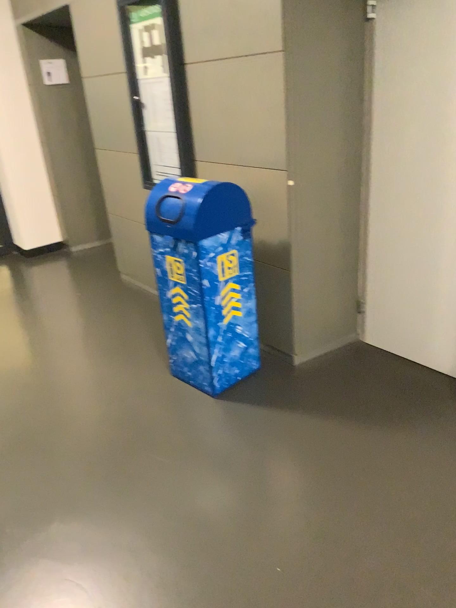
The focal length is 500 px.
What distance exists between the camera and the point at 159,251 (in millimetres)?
2539

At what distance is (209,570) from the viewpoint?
169cm

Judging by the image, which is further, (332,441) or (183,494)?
(332,441)

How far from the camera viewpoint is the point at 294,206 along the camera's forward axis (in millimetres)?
2465

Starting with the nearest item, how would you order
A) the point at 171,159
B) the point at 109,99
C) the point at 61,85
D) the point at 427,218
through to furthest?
the point at 427,218 → the point at 171,159 → the point at 109,99 → the point at 61,85

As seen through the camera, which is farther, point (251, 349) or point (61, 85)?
point (61, 85)

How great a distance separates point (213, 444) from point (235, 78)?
1.77 metres

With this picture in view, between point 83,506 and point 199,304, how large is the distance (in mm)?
1017

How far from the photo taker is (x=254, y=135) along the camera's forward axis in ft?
8.23

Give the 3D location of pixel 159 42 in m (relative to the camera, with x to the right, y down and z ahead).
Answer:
(-0.39, -1.46, 2.90)

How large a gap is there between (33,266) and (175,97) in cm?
267

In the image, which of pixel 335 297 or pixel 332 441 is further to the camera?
pixel 335 297

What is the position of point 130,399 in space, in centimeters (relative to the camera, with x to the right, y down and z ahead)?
(-51, 54, 268)

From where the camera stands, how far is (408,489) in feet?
6.36

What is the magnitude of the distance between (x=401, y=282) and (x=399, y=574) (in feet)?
4.83

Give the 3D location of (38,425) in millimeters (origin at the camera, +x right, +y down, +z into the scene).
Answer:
(-947, 640, 2525)

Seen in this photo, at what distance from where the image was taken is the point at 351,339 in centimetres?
300

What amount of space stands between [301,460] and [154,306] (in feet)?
6.46

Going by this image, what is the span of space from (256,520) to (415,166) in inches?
67.9

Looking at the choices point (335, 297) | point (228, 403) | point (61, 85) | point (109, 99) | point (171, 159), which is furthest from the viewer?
point (61, 85)

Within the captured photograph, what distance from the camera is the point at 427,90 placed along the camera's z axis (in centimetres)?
223

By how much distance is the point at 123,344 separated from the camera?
3254 millimetres

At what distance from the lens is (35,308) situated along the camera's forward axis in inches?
154
